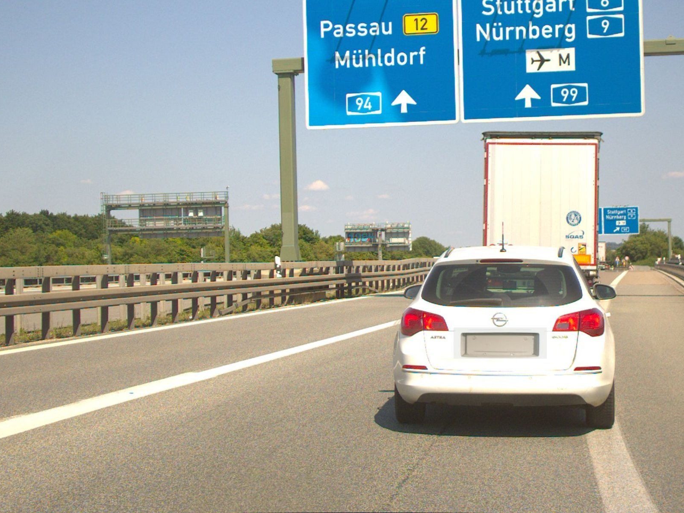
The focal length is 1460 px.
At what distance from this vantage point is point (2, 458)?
1004 cm

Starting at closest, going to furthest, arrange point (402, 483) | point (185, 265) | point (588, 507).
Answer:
point (588, 507) < point (402, 483) < point (185, 265)

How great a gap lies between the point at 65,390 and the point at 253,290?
1969 cm

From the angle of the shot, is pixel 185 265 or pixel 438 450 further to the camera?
pixel 185 265

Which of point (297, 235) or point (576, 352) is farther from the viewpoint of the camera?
point (297, 235)

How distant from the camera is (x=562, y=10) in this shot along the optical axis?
42.3 m

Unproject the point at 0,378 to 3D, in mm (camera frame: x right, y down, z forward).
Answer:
(-3815, 1349, 16402)

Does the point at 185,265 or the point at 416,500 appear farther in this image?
the point at 185,265

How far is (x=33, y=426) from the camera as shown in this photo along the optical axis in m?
11.8

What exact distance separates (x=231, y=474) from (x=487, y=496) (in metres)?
1.71

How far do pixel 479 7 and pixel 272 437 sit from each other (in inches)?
1293

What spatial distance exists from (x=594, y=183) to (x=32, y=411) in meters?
20.9

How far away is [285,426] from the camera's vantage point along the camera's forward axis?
12.1m

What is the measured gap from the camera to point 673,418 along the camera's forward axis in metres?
12.8

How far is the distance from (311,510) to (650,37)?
35.5 metres

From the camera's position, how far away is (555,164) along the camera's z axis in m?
32.2

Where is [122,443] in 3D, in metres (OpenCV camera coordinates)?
(-1.64, 1.39, 10.96)

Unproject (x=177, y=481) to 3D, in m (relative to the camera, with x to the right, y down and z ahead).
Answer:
(-1.03, 1.41, 9.23)

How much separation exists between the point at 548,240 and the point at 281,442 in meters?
21.3

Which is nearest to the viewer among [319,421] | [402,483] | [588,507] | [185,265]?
[588,507]

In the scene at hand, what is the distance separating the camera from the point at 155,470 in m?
9.65

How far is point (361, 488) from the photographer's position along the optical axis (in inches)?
357

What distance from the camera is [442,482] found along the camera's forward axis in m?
10.2
